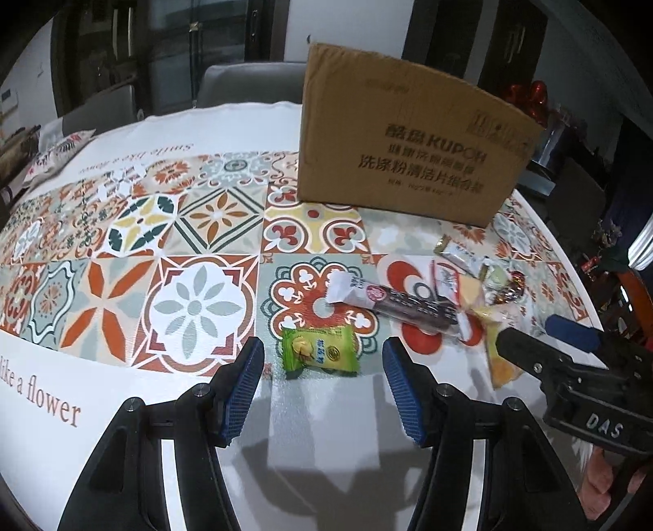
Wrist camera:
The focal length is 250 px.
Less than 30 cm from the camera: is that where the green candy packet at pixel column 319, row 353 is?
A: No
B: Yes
B
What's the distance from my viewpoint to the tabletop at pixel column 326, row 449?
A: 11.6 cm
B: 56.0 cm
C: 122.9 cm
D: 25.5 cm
A
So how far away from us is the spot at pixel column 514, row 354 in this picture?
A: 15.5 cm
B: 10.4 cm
B
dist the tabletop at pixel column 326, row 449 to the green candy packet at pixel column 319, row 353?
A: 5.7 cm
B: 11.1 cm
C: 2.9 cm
A
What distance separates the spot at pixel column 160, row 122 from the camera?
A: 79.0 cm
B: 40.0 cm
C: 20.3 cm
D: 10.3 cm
B
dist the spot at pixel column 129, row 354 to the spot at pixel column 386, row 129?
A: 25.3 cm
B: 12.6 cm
A
